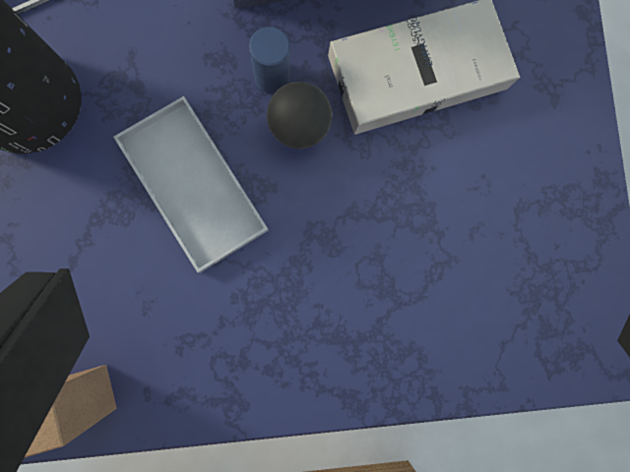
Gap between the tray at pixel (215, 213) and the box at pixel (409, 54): 8.7cm
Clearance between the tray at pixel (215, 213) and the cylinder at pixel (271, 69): 4.7cm
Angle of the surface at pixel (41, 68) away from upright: 0°
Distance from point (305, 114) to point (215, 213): 9.1cm
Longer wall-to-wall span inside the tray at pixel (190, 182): 10.3cm
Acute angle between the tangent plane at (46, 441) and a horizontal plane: 0°
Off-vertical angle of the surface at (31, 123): 0°
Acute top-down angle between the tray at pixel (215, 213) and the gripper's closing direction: 57°
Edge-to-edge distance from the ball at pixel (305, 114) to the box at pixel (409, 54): 1.4cm
